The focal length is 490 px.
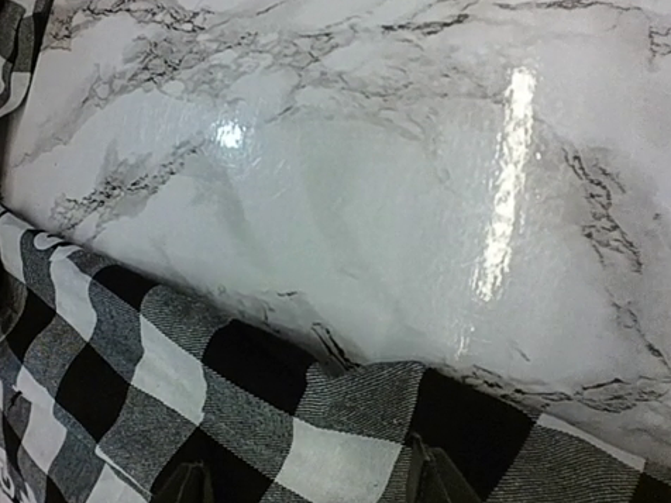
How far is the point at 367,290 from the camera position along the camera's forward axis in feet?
0.542

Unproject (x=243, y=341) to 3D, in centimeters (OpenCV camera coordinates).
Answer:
(-3.2, 3.1, 16.4)

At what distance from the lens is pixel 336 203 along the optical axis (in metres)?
0.168

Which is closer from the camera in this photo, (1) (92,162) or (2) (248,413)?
(2) (248,413)

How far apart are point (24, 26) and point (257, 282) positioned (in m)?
0.247

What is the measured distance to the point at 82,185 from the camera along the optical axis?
0.765ft

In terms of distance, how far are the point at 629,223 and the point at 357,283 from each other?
9.1 centimetres

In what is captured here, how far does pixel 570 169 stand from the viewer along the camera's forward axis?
13.4 centimetres

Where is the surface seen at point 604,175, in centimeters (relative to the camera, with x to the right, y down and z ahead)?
(8.0, -2.2, 12.9)

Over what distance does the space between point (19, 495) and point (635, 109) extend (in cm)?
42.2

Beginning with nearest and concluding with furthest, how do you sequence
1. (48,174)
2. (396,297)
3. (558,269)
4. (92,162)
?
(558,269) → (396,297) → (92,162) → (48,174)

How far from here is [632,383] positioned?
12.8cm

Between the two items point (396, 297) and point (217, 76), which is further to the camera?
point (217, 76)

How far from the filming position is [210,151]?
7.56 inches

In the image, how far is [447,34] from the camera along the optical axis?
0.480 ft

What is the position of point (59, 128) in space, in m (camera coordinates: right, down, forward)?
(-0.158, -0.071, 0.242)

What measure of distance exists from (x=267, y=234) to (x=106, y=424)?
4.65 inches

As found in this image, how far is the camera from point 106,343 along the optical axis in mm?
208

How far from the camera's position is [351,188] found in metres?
0.166

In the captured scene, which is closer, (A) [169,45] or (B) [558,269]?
(B) [558,269]

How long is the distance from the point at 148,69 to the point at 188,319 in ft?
0.396

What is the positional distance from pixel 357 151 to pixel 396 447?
10.0 centimetres

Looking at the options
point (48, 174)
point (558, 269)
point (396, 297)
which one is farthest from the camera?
point (48, 174)
